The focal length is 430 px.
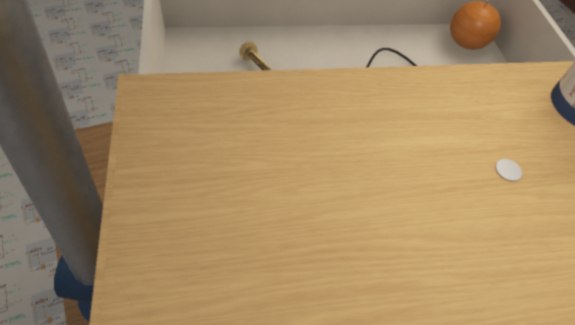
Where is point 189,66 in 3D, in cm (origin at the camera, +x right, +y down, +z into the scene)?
(-12.6, -12.4, 56.2)

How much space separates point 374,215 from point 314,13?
385 millimetres

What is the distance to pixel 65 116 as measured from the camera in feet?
1.60

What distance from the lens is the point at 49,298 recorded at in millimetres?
1720

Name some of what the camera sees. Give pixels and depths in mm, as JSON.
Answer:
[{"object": "bolt", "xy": [252, 55], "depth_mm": 561}, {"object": "coin", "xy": [508, 170], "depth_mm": 357}]

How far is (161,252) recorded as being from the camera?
0.967 ft

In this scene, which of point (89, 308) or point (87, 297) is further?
point (89, 308)

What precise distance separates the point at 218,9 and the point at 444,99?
13.29 inches

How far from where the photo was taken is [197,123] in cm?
36.2

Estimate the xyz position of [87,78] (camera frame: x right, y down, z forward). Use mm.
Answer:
(-1099, -463, 2407)

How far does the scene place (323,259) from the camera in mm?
301

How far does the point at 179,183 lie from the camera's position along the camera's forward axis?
1.073ft

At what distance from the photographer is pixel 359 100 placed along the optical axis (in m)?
0.39

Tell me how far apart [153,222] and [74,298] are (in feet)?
1.71

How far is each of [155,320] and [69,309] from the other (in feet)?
2.24

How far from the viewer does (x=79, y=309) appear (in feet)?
2.64
